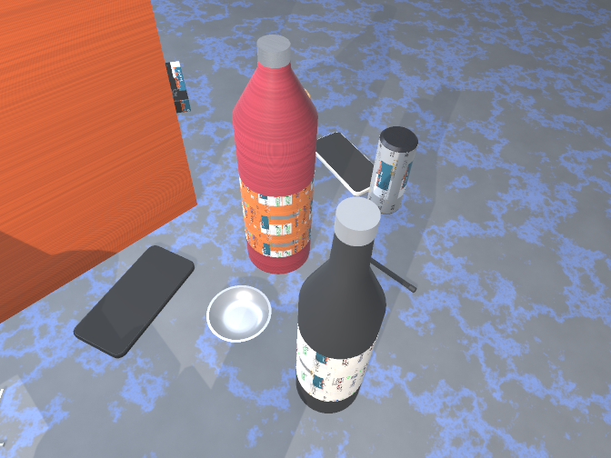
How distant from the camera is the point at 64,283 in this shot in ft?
2.002

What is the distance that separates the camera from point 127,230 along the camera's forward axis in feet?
2.081

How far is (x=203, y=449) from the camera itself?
1.611 ft

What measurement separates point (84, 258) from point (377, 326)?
416 millimetres

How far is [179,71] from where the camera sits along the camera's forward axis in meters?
0.878

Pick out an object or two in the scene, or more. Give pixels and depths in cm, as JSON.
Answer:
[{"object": "bowl", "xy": [238, 313], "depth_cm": 58.7}, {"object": "phone", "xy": [134, 302], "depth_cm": 59.0}, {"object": "bottle", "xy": [275, 160], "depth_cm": 46.7}]

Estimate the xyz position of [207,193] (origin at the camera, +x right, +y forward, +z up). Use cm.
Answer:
(-15.0, 72.1, 5.5)

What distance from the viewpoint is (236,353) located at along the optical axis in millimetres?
558

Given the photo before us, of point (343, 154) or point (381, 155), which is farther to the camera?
point (343, 154)

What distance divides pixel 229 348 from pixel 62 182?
0.869ft

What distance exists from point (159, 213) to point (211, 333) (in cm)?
19.3

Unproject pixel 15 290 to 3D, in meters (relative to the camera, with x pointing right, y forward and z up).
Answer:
(-0.339, 0.563, -0.072)

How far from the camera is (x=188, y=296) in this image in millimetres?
606

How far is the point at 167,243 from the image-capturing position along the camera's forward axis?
658 millimetres

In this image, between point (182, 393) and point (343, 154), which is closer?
point (182, 393)

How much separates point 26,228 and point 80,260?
3.68 inches

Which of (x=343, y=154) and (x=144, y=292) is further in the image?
(x=343, y=154)

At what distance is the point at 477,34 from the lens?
1072 millimetres
